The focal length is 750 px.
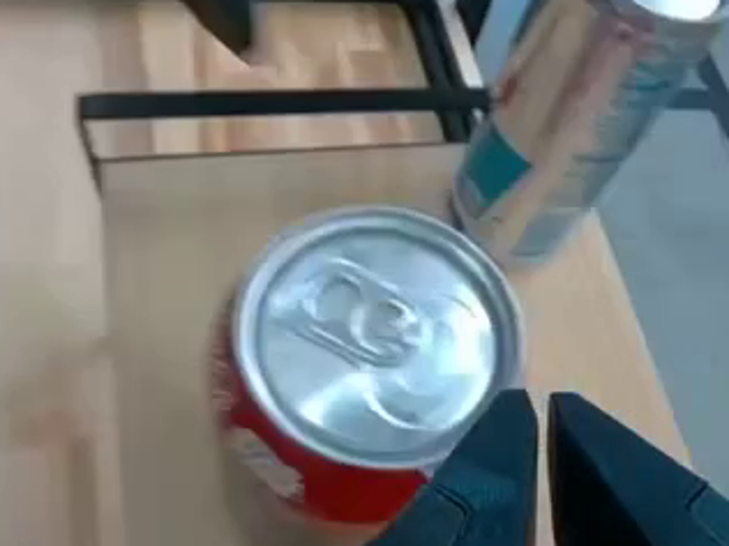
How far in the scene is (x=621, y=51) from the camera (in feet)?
0.652

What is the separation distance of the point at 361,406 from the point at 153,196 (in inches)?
7.30

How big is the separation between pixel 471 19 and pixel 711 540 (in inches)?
22.40

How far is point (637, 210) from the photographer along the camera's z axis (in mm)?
1631

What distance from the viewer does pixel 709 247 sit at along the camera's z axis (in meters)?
1.608

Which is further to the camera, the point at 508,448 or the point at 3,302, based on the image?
the point at 3,302

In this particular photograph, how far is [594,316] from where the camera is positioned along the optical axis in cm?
29.6

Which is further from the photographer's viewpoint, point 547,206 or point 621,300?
point 621,300

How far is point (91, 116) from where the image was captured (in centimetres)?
27.0

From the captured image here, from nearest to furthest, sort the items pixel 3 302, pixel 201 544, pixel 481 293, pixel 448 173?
pixel 481 293 → pixel 201 544 → pixel 448 173 → pixel 3 302

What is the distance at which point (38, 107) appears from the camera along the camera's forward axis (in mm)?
491

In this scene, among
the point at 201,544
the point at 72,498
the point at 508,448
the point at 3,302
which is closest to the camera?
the point at 508,448

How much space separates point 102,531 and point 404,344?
288 millimetres

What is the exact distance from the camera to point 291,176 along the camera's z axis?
30.7cm

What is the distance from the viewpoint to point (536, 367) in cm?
28.0

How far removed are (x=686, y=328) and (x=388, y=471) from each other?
1520 mm

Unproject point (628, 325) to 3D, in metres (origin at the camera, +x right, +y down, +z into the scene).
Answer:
(0.109, 0.022, 0.295)

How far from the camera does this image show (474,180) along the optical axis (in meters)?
0.272

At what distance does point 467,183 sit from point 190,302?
0.355 ft

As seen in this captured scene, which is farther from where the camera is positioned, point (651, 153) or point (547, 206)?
point (651, 153)

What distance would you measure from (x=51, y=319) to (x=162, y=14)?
0.236 m

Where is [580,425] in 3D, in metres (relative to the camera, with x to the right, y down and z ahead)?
(0.026, 0.019, 0.088)

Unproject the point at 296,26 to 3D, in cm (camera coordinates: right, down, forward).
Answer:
(-4.6, -17.6, 55.7)
